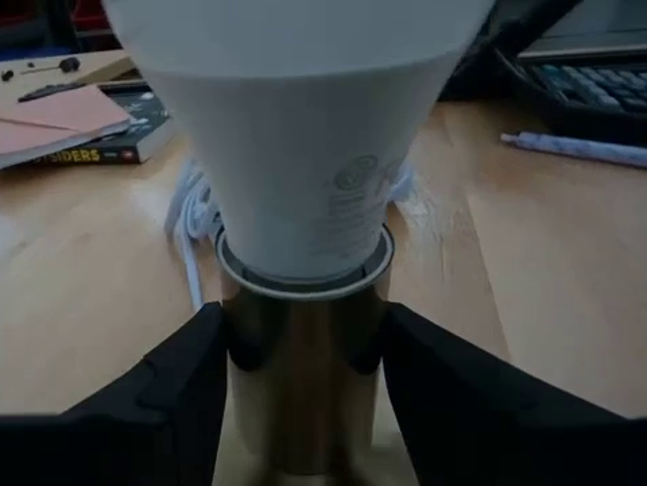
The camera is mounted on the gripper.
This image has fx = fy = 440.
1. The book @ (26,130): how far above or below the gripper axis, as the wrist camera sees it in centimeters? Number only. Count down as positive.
-2.1
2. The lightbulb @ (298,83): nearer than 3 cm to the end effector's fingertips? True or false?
False
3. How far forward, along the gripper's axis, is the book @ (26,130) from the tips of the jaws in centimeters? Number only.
30.2
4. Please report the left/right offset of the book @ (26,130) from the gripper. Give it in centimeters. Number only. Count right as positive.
-22.4
